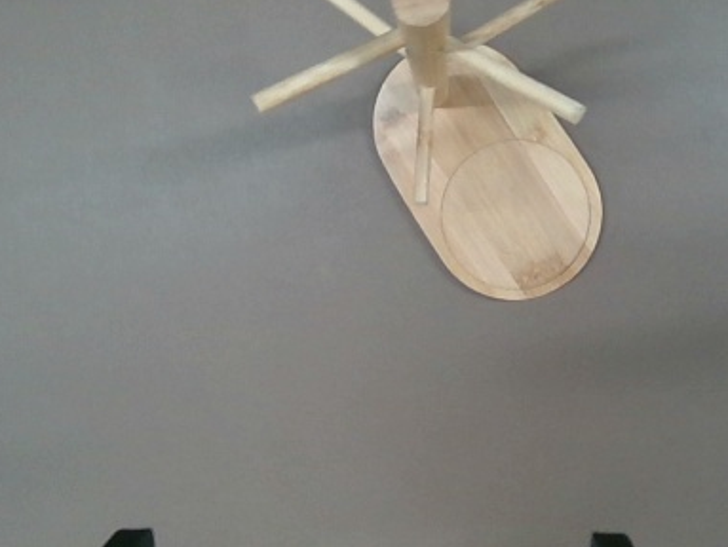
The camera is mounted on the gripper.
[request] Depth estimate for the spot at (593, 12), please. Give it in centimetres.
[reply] It's 57.4 centimetres away.
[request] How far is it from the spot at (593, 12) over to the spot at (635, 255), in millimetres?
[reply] They're about 196 millimetres apart.
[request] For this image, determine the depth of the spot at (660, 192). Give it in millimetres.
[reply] That's 581 millimetres.
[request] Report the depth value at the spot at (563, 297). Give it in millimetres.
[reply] Roughly 597 millimetres from the viewpoint.
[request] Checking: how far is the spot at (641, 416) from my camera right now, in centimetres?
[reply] 59.9 centimetres.
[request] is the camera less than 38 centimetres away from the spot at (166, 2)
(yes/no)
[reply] no
